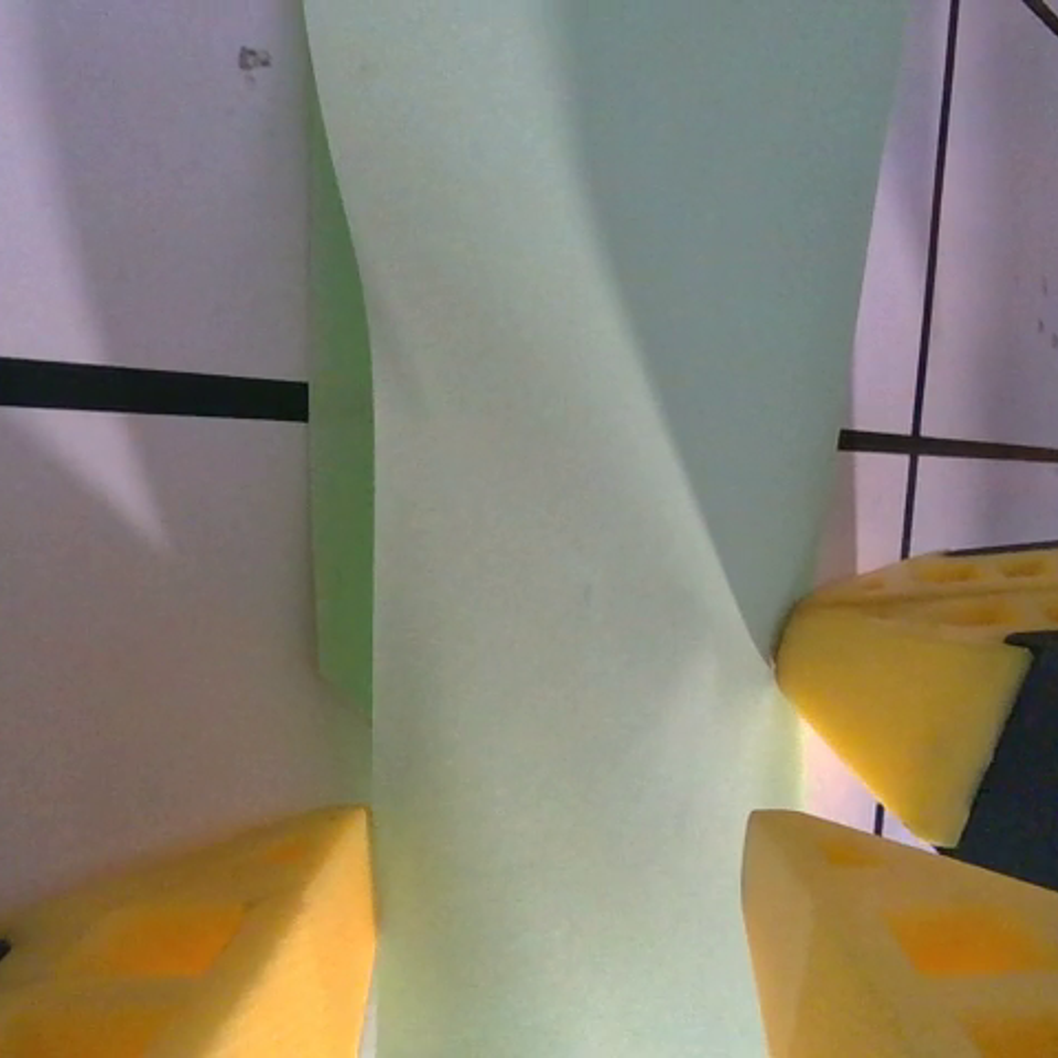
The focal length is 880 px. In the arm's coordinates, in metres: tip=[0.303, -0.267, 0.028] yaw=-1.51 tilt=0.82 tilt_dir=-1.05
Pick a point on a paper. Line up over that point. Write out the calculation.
Paper: at (609, 199)
Spot straight below the gripper: (451, 798)
Offset right in the picture ≈ 0.026 m
Offset up in the picture ≈ 0.075 m
Picture right, in the arm's axes = (cos(yaw), sin(yaw)) = (cos(-1.51), sin(-1.51)) = (0.061, -0.998)
Picture up, in the arm's axes = (-sin(yaw), cos(yaw)) = (0.998, 0.061)
Move = offset right × picture right + offset up × picture up = 0.026 × (0.061, -0.998) + 0.075 × (0.998, 0.061) = (0.076, -0.021) m
Goal = tip + move = (0.303, -0.267) + (0.076, -0.021) = (0.379, -0.288) m
Distance to move = √(0.076² + (-0.021)²) = 0.079 m
Lined up already (within 0.02 m)? 0.079 ≥ 0.02, so no
